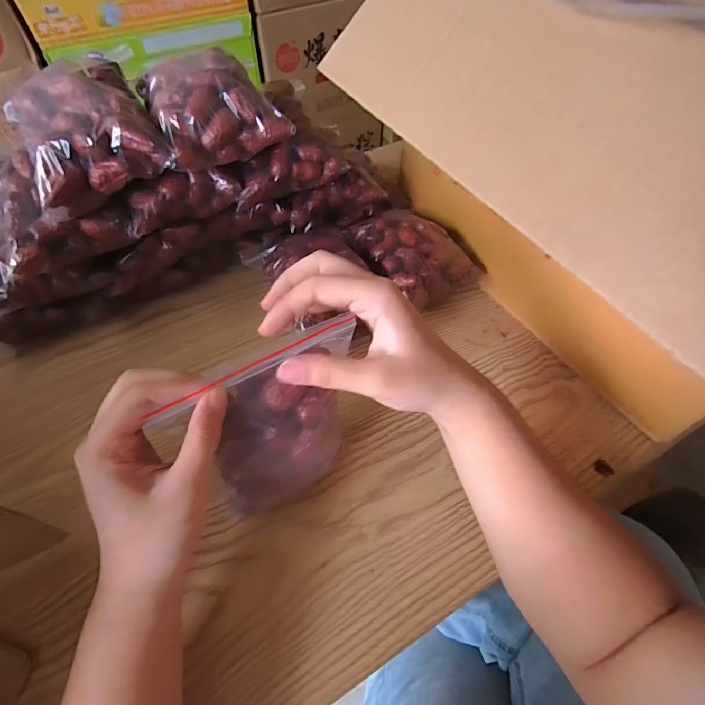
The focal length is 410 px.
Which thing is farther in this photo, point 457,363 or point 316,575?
point 316,575

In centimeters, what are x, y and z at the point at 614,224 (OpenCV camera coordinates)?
(15.6, -7.6, 24.2)

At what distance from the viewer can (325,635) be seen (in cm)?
30.8

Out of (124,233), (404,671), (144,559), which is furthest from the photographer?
(404,671)

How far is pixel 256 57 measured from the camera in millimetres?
933

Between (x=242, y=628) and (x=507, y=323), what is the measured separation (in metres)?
0.393

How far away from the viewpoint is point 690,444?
1.275 meters

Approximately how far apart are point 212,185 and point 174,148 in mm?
60

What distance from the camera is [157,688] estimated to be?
22.4 cm

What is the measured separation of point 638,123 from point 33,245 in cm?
45.3

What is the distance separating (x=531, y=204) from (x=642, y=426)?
27.0 cm

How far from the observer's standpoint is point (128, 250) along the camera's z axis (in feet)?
1.366

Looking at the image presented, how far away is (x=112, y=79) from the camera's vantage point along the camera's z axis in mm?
373

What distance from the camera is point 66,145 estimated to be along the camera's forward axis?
1.036 feet

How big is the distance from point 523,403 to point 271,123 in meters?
0.356

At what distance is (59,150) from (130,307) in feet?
0.611

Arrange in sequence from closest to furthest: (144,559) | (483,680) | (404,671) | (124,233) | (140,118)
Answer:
(144,559), (140,118), (124,233), (483,680), (404,671)

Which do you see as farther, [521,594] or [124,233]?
[124,233]

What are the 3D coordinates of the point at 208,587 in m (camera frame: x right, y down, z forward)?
(-0.113, 0.185, 0.322)

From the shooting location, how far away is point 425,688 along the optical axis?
43.5 centimetres

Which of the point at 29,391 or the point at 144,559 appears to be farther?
the point at 29,391

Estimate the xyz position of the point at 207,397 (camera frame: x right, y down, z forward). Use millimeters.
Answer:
(-84, 26, 236)

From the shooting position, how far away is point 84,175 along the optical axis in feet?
1.096
